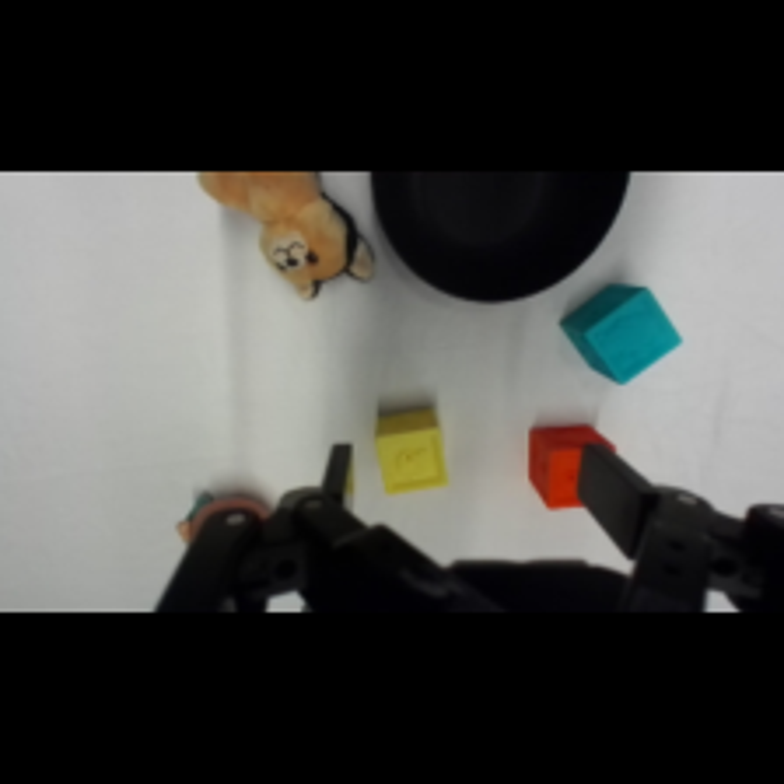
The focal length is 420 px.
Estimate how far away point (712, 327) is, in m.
0.381
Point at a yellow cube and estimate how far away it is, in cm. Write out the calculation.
Location: (411, 446)
Opposite edges: (379, 457), (441, 447)
Size in the image = √((441 − 379)² + (457 − 447)²) = 63 px
True size ≈ 5.4 cm
Distance = focal length × true size ÷ size in the image = 420 × 5.4 ÷ 63 = 36.0 cm
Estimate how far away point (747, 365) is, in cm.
39.1
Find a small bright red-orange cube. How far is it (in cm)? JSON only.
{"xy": [558, 453], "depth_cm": 36.3}
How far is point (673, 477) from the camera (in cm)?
42.5
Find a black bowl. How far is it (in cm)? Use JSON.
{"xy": [470, 236], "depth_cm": 35.7}
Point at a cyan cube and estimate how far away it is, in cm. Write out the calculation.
Location: (621, 330)
Opposite edges: (598, 299), (648, 367)
Size in the image = √((648 − 598)² + (367 − 299)²) = 84 px
True size ≈ 6.7 cm
Distance = focal length × true size ÷ size in the image = 420 × 6.7 ÷ 84 = 33.5 cm
